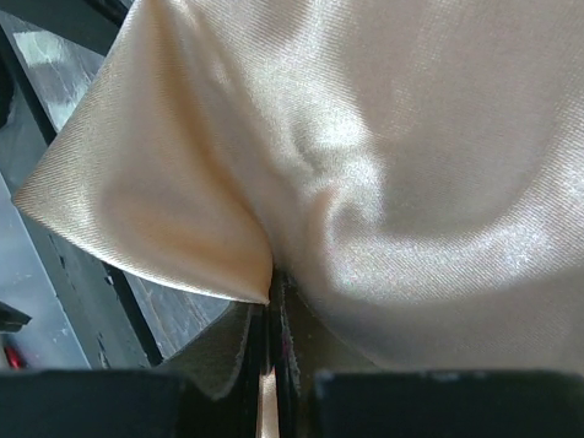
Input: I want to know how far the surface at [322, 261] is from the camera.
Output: The surface at [322, 261] is at a depth of 0.12 metres.
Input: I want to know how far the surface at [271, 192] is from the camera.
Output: The surface at [271, 192] is at a depth of 0.12 metres.
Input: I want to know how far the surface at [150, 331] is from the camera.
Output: The surface at [150, 331] is at a depth of 0.26 metres.
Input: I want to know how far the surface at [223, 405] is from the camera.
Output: The surface at [223, 405] is at a depth of 0.04 metres.
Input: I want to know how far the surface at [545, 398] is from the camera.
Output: The surface at [545, 398] is at a depth of 0.03 metres.
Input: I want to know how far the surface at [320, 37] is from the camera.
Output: The surface at [320, 37] is at a depth of 0.09 metres.
